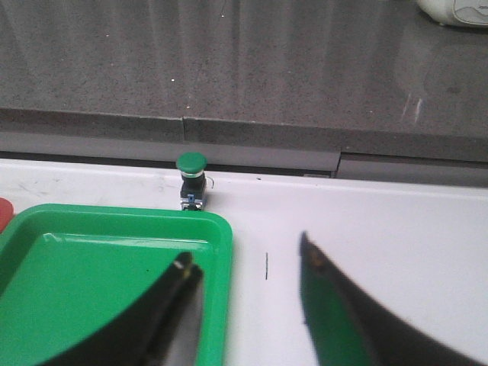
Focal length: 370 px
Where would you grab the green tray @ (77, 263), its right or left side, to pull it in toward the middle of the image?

Right.

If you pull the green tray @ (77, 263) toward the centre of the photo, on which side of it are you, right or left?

Right.

